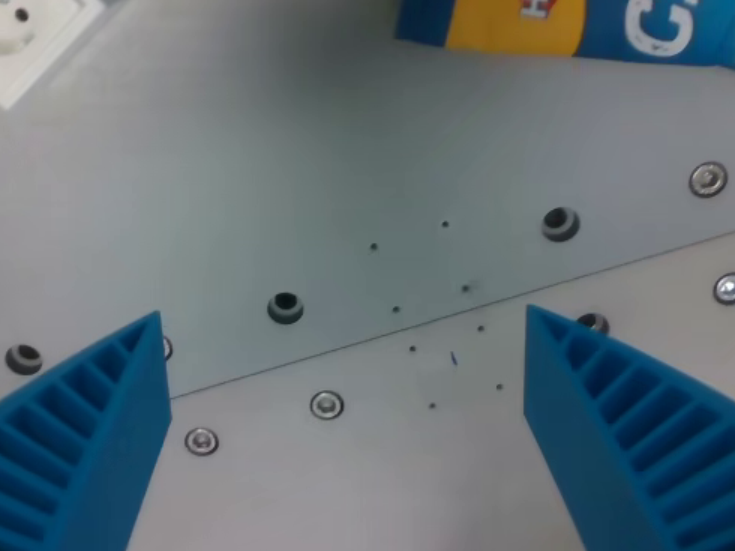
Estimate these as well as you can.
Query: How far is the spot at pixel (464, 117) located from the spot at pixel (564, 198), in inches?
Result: 2.5in.
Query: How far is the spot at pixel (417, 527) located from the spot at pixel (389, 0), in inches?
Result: 11.2in.
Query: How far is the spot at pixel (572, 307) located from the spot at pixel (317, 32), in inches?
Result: 7.3in.
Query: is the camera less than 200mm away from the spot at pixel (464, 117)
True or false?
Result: False.
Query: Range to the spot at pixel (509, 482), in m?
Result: 0.503m.
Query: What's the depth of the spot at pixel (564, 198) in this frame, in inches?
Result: 17.2in.
